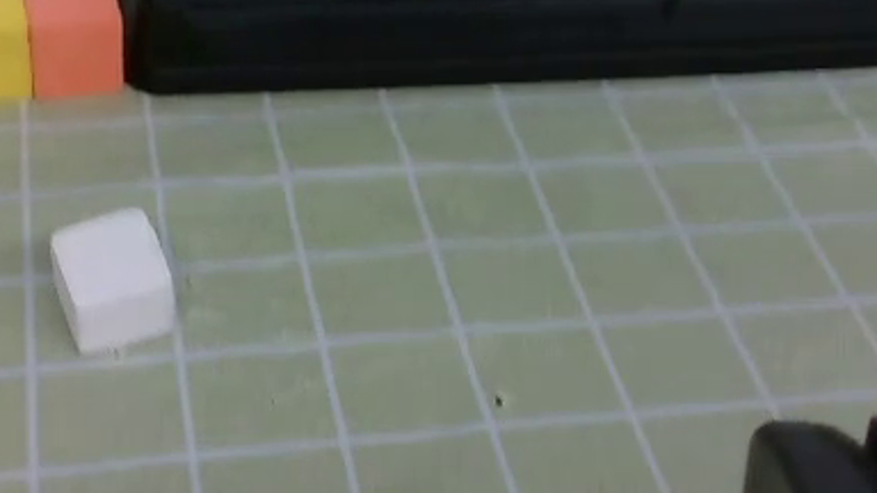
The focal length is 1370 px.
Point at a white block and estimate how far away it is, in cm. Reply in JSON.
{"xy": [110, 270], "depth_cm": 44.2}
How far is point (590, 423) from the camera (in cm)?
44.2
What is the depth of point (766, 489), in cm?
10.6
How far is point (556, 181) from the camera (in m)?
0.528
